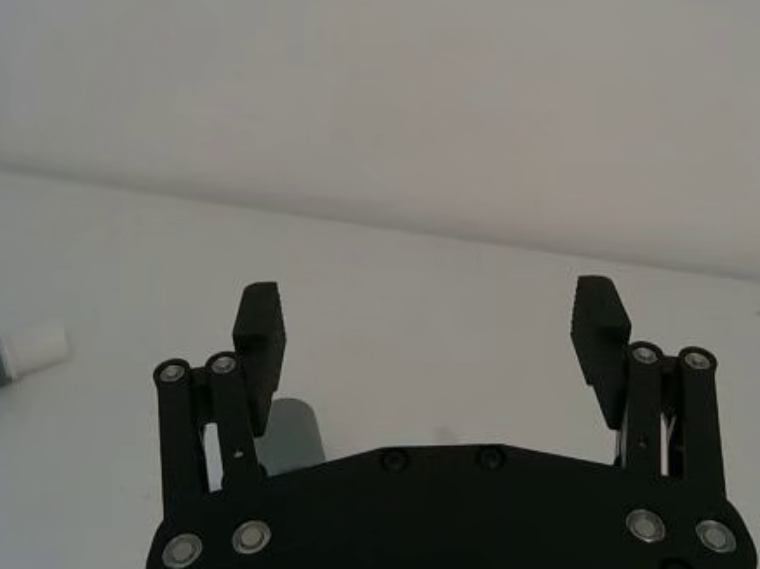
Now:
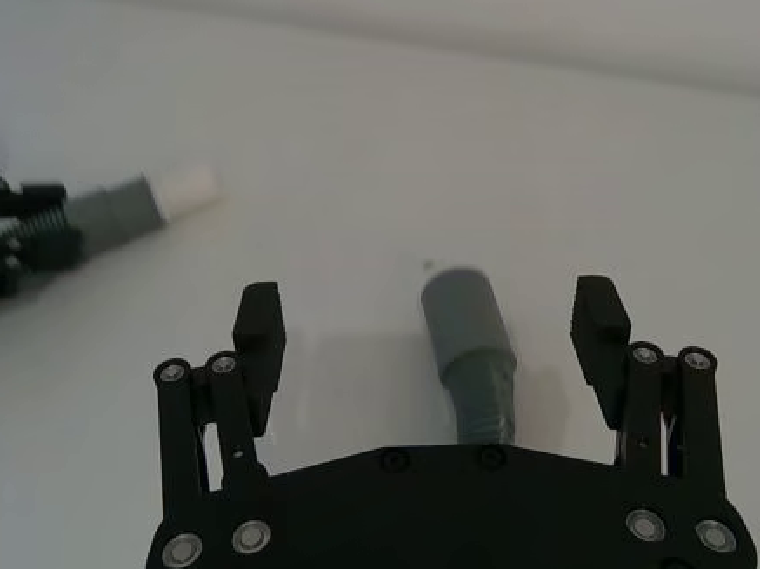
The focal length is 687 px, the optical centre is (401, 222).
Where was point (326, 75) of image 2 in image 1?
[184, 247]
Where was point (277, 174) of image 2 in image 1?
[127, 335]
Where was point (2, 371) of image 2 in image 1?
out of view
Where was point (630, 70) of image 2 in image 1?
[453, 248]
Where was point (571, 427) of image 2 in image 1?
hidden
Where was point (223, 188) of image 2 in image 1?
[72, 347]
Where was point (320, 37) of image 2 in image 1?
[184, 214]
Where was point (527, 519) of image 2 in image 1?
on the gripper
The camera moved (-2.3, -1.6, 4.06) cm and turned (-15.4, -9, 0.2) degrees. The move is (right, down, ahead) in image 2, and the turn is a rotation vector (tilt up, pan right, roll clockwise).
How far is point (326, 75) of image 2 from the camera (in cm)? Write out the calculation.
In image 1: (184, 247)
Lens distortion: small
Without the rotation = (184, 247) rotated by (15.4, 9, -0.2) degrees = (294, 62)
Parallax in x = 294 - 326 = -32 px
Pixels from centre = 294 - 401 = -107 px
Depth = (focal length × move right - pixels from centre × move ahead) / parallax = (687 × (-2.3) - (-107) × 4.06) / (-32) = (-1580.1 - (-434.42)) / (-32) = -1145.68 / (-32) = 35.8 cm
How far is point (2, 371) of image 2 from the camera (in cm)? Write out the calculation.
In image 1: out of view, so can't triangulate
Depth ≈ 25.3 cm
